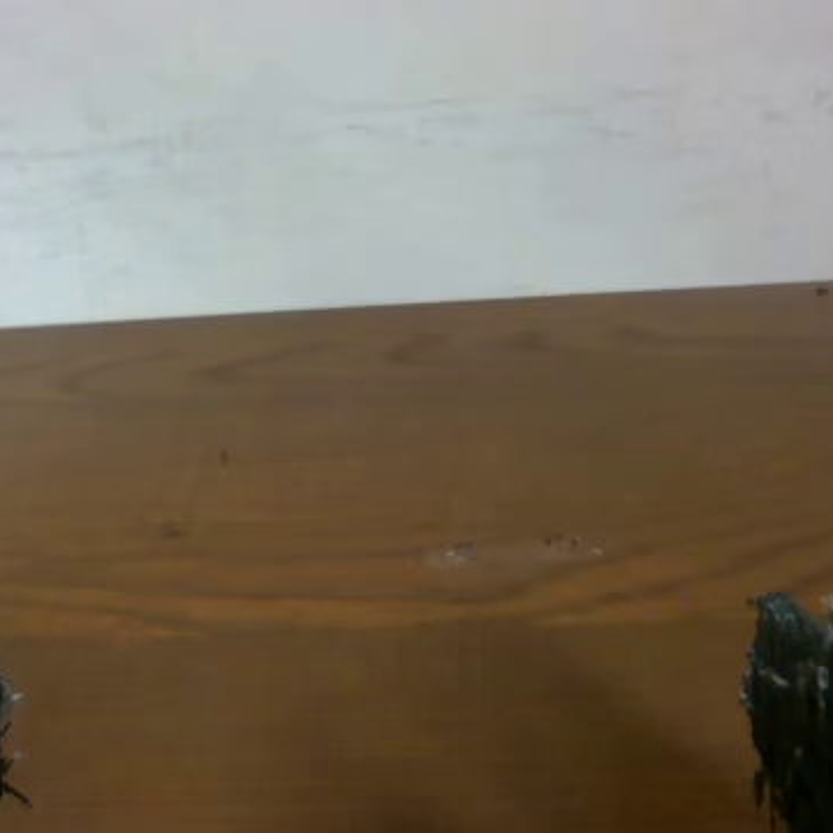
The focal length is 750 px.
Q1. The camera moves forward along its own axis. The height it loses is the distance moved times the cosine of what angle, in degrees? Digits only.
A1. 58

